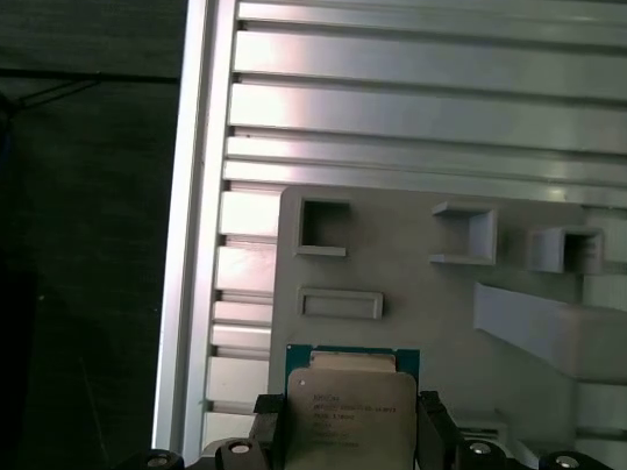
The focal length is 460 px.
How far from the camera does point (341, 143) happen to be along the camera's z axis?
0.337 metres

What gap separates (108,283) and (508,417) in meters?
1.089

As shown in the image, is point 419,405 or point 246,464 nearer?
point 246,464

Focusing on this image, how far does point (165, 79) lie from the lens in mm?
1204

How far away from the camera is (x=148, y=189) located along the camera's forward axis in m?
1.194

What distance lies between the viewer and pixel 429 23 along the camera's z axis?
0.336 metres

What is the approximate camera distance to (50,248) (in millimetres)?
1197

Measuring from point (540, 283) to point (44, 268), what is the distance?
122.1cm

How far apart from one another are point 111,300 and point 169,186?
0.326 m

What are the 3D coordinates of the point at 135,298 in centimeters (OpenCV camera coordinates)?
(-45.3, 16.1, 118.2)

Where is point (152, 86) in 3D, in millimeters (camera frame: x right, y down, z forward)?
(-419, -387, 1204)

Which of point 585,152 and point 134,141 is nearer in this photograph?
point 585,152

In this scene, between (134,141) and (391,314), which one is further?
(134,141)

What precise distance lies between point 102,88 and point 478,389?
1217mm

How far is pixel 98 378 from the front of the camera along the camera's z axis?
117.6 centimetres

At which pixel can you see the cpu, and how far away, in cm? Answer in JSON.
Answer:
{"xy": [347, 414], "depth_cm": 15.1}

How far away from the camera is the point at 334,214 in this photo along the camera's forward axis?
328mm

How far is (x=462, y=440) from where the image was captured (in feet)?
0.395
